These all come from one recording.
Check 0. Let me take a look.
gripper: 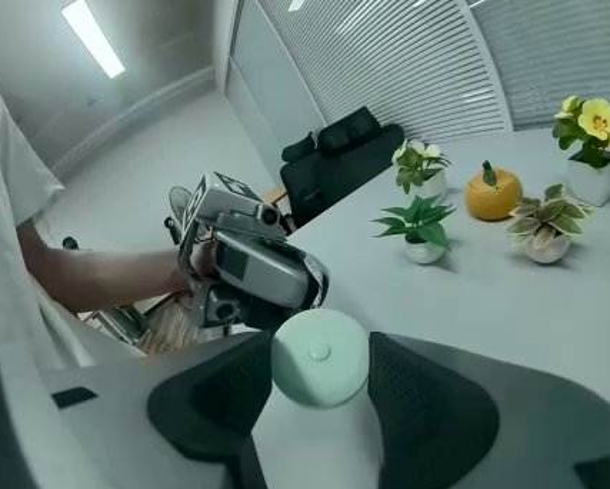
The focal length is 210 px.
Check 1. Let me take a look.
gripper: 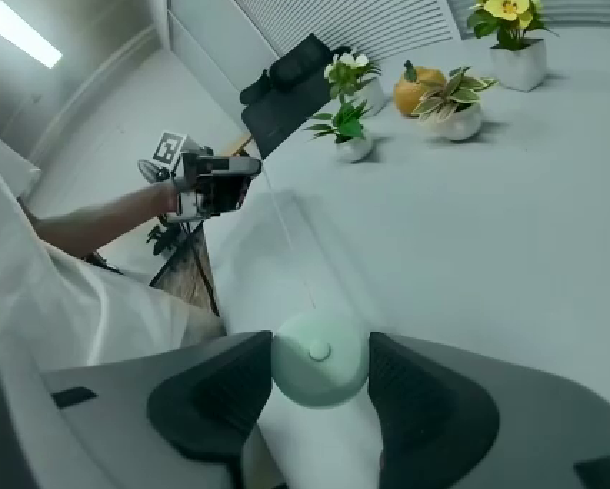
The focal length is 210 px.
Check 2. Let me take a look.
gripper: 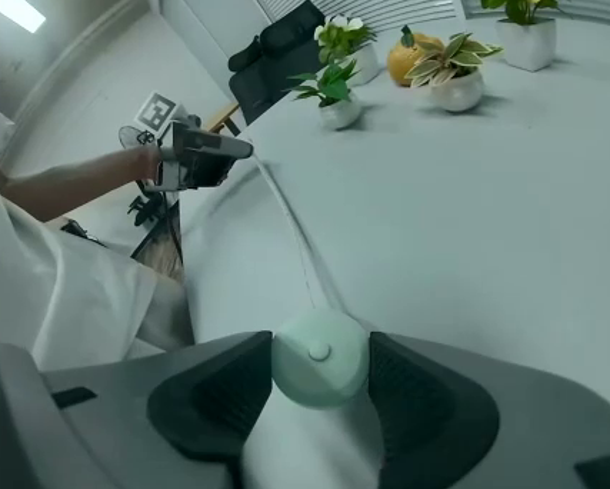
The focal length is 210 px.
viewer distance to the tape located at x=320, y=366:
10 cm
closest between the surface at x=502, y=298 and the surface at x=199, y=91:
the surface at x=502, y=298
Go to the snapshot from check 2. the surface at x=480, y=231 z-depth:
12 cm
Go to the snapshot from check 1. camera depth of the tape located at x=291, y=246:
31 cm
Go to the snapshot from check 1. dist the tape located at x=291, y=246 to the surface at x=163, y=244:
379 cm
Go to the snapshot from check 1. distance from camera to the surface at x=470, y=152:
20 cm
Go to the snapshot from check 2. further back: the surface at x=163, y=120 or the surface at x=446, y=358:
the surface at x=163, y=120
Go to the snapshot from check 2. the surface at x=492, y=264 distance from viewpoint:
11 cm
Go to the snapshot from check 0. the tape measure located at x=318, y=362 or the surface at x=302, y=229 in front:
the tape measure located at x=318, y=362
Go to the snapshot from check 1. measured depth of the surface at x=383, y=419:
8 cm
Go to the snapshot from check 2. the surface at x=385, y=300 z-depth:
14 cm
